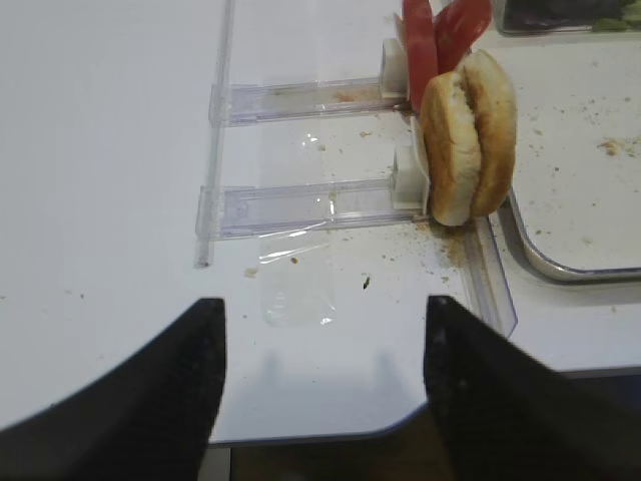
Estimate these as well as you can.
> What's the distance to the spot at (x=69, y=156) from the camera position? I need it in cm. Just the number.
37
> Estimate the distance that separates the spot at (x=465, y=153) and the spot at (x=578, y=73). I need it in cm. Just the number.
20
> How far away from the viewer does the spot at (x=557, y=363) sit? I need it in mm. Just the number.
266
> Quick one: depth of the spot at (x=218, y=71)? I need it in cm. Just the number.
41
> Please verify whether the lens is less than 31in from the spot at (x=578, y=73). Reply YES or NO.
YES
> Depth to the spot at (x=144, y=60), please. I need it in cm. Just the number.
43
